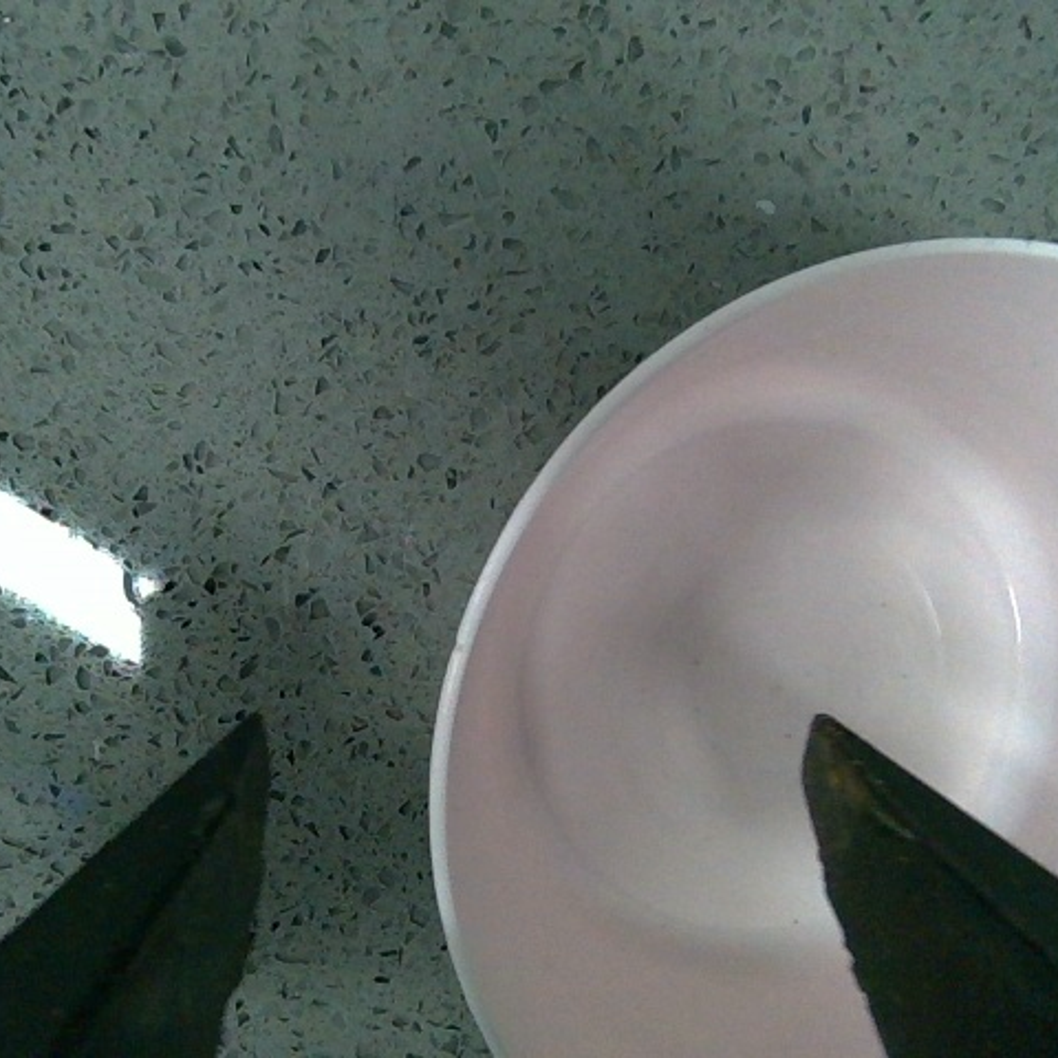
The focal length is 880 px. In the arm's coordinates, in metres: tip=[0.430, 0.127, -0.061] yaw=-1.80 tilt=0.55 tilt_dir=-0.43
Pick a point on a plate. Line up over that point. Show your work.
Plate: pixel (860, 501)
Going straight down, the gripper lands at: (480, 698)
Offset right in the picture ~ 0.060 m
Offset up in the picture ~ 0.030 m
Picture right, in the arm's axes = (cos(yaw), sin(yaw)) = (cos(-1.80), sin(-1.80)) = (-0.227, -0.974)
Picture up, in the arm's axes = (-sin(yaw), cos(yaw)) = (0.974, -0.227)
Move = offset right * picture right + offset up * picture up = 0.060 * (-0.227, -0.974) + 0.030 * (0.974, -0.227) = (0.016, -0.065) m
Goal = tip + move = (0.430, 0.127) + (0.016, -0.065) = (0.446, 0.062) m
Distance to move = sqrt(0.016**2 + (-0.065)**2) = 0.067 m
Lined up to begin with (within 0.02 m)? 0.067 >= 0.02, so no
